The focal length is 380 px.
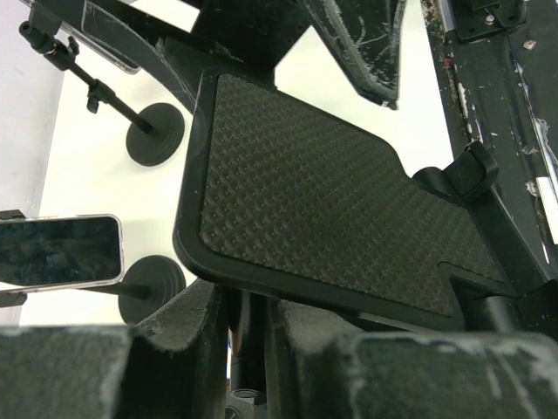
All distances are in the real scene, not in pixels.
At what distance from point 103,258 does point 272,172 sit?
340mm

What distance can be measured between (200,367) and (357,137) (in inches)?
3.25

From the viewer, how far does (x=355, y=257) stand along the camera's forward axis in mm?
82

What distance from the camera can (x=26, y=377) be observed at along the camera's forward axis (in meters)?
0.030

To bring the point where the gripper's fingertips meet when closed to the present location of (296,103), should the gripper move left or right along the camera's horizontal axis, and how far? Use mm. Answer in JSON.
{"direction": "right", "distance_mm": 18}

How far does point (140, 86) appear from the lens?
0.675 m

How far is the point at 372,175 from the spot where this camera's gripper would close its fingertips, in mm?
65

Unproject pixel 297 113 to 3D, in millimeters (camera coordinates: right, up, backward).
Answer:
(5, 27, -107)

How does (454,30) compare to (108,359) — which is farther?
(454,30)

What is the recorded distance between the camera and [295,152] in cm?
9.5

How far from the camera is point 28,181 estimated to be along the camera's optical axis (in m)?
0.683

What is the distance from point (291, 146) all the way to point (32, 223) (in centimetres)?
36.3

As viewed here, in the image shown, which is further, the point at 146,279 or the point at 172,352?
the point at 146,279

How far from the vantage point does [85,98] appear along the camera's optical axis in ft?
2.390

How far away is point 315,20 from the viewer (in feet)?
0.370

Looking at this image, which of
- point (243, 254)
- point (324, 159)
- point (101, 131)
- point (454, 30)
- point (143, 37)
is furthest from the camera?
point (101, 131)

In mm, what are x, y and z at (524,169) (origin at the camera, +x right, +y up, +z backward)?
(253, 41, -407)

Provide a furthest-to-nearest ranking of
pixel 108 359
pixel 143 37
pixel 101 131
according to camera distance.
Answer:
pixel 101 131
pixel 143 37
pixel 108 359

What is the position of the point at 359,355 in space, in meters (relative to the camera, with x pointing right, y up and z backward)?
(0.007, -0.013, -0.033)

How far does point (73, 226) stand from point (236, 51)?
27.6 cm

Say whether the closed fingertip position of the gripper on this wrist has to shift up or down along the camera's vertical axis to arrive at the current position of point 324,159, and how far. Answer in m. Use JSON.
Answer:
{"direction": "up", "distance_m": 0.032}

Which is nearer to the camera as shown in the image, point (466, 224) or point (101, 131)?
point (466, 224)

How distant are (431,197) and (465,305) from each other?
3.2cm

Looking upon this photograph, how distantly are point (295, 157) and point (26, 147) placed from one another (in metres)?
0.781

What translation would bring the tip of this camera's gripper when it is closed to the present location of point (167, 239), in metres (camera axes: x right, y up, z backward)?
(-0.153, -0.026, -0.400)

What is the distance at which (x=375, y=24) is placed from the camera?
0.116 metres

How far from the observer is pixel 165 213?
56.5 centimetres
